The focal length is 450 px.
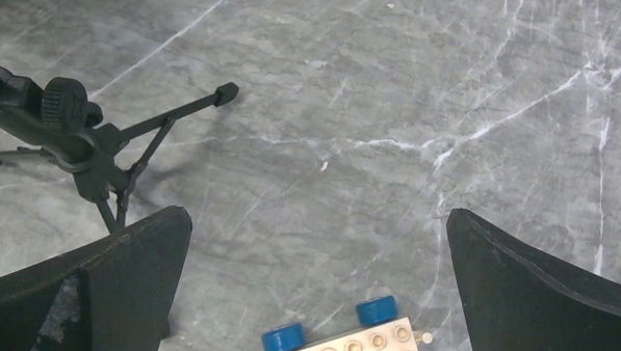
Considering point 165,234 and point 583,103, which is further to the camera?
point 583,103

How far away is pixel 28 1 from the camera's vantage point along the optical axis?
35.2 cm

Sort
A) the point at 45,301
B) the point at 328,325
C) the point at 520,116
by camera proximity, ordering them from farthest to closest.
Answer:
the point at 520,116 > the point at 328,325 > the point at 45,301

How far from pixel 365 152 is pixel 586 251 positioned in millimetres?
185

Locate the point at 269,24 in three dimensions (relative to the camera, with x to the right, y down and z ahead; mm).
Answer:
(-32, -122, 362)

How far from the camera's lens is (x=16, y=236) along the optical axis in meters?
0.31

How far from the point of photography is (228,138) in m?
0.34

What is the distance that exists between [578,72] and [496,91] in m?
0.08

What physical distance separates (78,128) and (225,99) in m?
0.16

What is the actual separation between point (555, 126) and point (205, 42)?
0.955ft

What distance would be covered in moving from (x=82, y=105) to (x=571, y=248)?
33.7cm

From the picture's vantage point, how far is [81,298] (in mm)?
90

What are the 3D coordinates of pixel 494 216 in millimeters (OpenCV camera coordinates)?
(140, 31, 336)

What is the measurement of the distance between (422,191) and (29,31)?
1.052ft

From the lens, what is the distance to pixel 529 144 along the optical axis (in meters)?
0.35

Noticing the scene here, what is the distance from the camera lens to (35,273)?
9.2 centimetres

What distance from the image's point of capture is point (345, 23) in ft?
1.21

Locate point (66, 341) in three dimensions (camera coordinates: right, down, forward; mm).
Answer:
(-45, 30, 86)

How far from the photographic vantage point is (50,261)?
0.10m

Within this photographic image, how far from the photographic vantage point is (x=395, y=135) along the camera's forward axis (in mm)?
346

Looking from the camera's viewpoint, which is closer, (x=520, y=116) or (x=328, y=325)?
(x=328, y=325)

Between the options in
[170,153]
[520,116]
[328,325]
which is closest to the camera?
[328,325]

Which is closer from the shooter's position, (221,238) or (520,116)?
(221,238)
